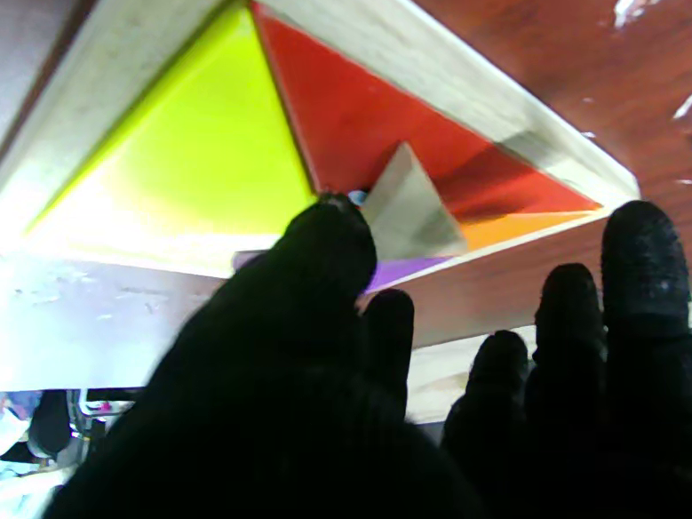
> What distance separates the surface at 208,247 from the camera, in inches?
roughly 6.8 inches
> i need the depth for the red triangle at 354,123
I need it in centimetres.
roughly 10.6 centimetres
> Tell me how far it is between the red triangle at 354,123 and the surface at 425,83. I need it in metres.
roughly 0.018 metres
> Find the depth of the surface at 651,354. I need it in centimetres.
roughly 9.3 centimetres
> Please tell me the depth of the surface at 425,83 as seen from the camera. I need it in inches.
roughly 3.8 inches
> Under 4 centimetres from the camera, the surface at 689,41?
no
